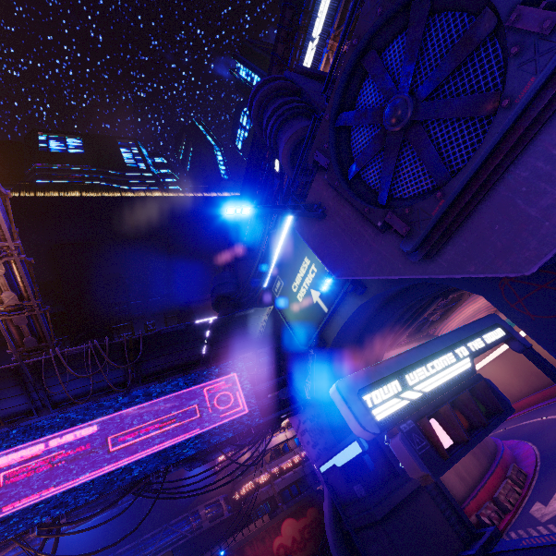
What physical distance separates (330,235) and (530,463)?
27484mm

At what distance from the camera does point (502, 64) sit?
16.1 feet

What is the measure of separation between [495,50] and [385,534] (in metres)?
20.6

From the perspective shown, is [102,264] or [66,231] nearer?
[66,231]

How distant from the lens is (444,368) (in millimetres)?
5515

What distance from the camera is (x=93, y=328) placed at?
191 ft

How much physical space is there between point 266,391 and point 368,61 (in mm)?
19502

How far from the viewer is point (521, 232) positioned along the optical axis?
17.7 ft

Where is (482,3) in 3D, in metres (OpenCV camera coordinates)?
(3.28, -4.41, 4.91)

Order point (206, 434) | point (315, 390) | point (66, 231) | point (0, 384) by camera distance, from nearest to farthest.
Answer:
point (0, 384) → point (206, 434) → point (315, 390) → point (66, 231)

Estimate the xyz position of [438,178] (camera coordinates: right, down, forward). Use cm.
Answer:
(308, -191, 580)

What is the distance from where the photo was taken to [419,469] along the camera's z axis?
395 centimetres

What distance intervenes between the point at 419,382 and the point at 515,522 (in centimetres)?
1969

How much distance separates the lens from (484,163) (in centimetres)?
503

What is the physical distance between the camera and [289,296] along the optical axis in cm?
1982

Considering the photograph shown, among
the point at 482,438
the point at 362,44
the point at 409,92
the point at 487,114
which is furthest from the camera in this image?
the point at 362,44

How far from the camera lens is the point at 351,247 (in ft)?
28.8

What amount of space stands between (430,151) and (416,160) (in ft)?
1.46

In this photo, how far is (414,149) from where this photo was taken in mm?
6082

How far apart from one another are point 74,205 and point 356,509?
79682 mm

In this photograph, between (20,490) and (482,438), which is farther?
(20,490)

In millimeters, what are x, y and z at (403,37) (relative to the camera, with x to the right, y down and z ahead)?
(2550, -4916, 6190)
